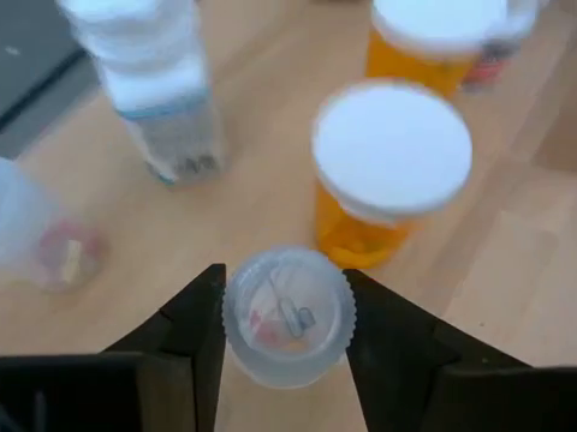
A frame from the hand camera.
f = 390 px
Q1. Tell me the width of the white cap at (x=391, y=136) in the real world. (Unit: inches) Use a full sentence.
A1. The true width of the white cap at (x=391, y=136) is 1.8 inches.

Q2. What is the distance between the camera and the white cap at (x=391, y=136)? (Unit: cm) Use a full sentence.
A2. From the lens, the white cap at (x=391, y=136) is about 11.5 centimeters away.

